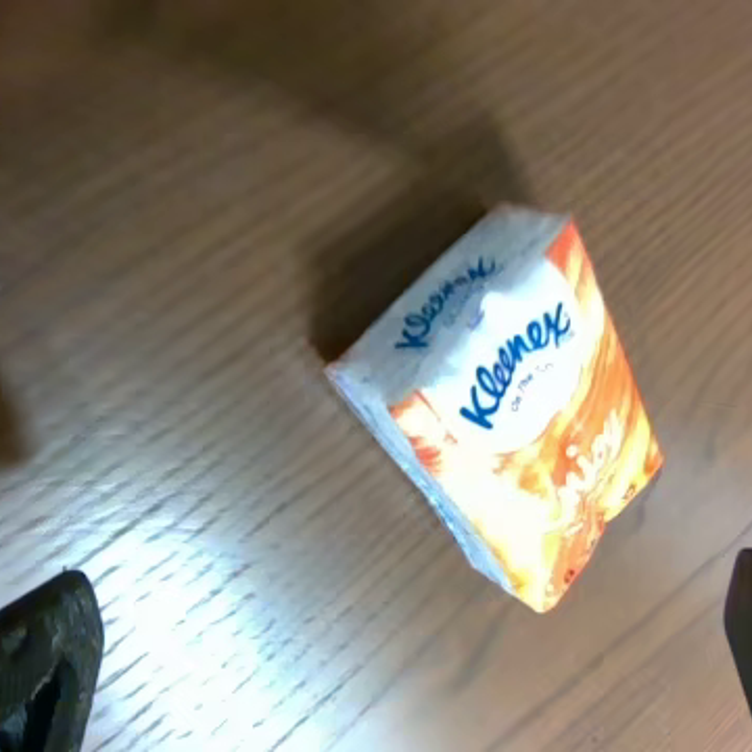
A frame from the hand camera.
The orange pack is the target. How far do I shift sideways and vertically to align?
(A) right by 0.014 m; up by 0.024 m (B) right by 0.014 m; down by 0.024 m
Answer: (A) right by 0.014 m; up by 0.024 m
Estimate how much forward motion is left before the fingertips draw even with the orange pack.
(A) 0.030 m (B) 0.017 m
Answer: (A) 0.030 m
